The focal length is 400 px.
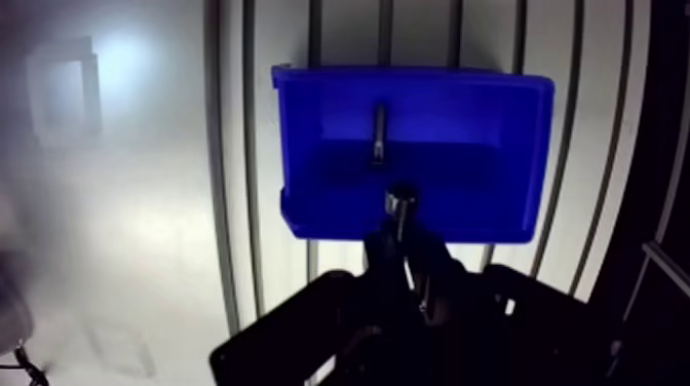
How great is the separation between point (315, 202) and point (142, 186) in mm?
163

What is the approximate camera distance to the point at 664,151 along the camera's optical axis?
1089mm

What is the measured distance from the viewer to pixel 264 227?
327mm

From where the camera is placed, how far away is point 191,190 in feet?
1.02

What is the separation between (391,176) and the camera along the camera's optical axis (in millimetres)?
278

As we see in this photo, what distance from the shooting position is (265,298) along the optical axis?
1.169 feet

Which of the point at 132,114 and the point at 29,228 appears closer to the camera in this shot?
the point at 132,114

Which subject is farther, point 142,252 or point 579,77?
point 142,252

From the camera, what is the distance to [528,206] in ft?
0.73

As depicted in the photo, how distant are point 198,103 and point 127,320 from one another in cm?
26.3

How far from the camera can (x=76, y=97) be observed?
289 mm

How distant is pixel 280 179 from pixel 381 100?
10.0 cm

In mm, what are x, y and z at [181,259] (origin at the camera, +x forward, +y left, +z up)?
(339, 136, -57)

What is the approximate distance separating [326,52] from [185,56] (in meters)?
0.11

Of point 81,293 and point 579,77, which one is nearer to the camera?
point 579,77

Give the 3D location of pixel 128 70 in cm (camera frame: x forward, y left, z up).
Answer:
(27.7, 16.2, 10.2)

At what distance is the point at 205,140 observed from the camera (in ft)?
0.96
